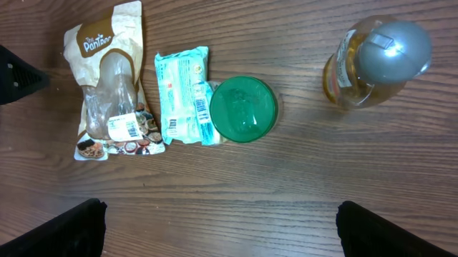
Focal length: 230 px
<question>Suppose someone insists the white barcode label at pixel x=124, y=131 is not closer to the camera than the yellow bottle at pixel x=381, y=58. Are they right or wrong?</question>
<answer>Right.</answer>
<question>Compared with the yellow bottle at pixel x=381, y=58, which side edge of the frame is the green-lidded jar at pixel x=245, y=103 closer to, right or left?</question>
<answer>Left.</answer>
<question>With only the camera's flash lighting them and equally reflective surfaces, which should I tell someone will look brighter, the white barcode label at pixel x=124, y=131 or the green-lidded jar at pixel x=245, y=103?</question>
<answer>The green-lidded jar.</answer>
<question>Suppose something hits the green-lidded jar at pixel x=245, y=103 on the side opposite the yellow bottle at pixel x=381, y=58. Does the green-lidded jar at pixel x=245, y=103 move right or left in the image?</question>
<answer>Right.</answer>
